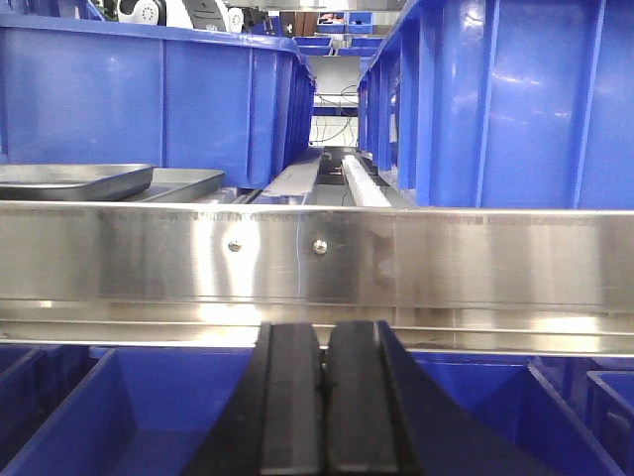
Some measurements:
[request] Relative to the camera, is the spot at (x=617, y=390) farther off than the spot at (x=623, y=174)?
[reply] Yes.
[request] If I'm looking through this camera, how far away is the spot at (x=324, y=392), in mm?
[reply] About 88mm.
[request] How much distance separates the camera from the spot at (x=475, y=295), in mm?
[reply] About 323mm.
[request] Tell me the distance between the camera and the spot at (x=122, y=37). [mm]
[reply] About 542mm.
